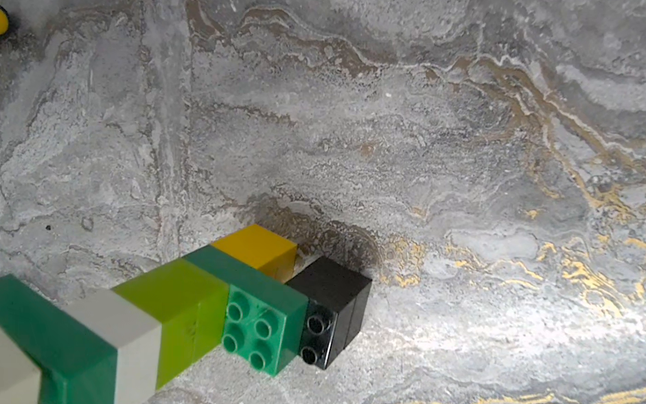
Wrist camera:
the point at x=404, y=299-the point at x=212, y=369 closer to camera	the point at x=404, y=299
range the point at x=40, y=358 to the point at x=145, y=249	170 mm
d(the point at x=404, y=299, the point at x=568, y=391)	85 mm
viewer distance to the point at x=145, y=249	332 mm
